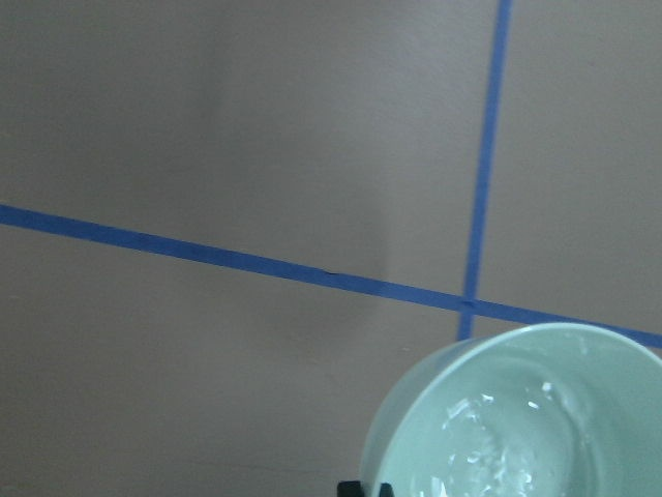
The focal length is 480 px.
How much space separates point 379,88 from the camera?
12.31 inches

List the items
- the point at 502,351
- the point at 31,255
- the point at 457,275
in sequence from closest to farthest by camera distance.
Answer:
the point at 502,351
the point at 31,255
the point at 457,275

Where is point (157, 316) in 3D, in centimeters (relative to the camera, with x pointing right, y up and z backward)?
(-10.3, -3.9, -28.6)

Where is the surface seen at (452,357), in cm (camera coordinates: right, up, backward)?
(4.5, -4.0, -17.9)

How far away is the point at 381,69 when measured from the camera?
0.313 meters

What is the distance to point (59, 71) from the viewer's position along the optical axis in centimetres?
27.6

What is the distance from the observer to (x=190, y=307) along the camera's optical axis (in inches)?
11.42

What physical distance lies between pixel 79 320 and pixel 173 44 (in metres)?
0.173

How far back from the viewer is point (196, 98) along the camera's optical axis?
0.291m

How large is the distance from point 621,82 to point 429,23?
0.151m

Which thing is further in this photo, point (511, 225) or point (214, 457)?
point (511, 225)

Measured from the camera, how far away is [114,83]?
0.282m

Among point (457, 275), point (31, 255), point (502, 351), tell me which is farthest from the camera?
point (457, 275)

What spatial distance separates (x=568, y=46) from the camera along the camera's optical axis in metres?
0.340

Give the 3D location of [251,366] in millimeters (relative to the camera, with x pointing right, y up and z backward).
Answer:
(-49, -71, -297)

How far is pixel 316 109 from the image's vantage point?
0.305 meters

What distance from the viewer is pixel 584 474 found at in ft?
0.674

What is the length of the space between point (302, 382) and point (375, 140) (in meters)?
0.162

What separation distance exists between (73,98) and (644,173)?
388 millimetres

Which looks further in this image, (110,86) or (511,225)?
(511,225)

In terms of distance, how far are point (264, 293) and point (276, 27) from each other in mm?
166

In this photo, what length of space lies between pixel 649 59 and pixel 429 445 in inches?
13.15

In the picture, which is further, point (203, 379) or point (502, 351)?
point (203, 379)
